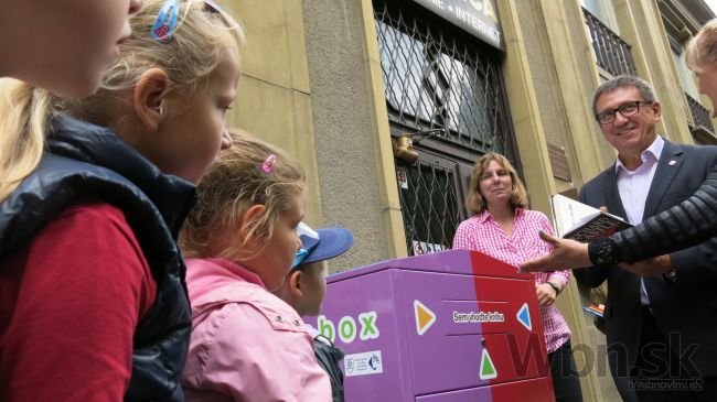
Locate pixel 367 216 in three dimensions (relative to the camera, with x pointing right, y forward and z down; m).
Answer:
(0.06, 3.84, 0.10)

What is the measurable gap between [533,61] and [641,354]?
16.8 ft

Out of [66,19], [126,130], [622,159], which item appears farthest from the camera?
[622,159]

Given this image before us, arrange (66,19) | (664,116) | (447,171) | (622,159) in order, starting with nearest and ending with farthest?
(66,19)
(622,159)
(447,171)
(664,116)

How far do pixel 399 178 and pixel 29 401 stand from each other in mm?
4005

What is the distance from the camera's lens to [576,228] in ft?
7.36

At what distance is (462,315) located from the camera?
2.47 meters

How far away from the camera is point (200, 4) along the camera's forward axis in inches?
46.0

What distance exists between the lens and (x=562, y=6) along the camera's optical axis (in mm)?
7668

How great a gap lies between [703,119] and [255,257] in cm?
1440

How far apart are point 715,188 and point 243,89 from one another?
2.31m

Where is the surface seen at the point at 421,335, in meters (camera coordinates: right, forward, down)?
(0.24, 2.28, 0.51)

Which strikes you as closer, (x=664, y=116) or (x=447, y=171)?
(x=447, y=171)

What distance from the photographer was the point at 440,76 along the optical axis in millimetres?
5535

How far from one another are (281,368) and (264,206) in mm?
462

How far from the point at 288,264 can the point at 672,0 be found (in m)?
14.7

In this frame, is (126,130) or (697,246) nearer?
(126,130)

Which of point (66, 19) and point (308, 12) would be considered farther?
point (308, 12)

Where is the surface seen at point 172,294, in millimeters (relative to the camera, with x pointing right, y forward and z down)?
(-262, 843, 132)

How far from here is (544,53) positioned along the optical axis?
705 centimetres

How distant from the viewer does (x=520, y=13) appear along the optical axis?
6895 millimetres

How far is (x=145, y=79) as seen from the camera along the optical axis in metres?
1.00

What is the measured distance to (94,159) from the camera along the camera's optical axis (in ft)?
2.70
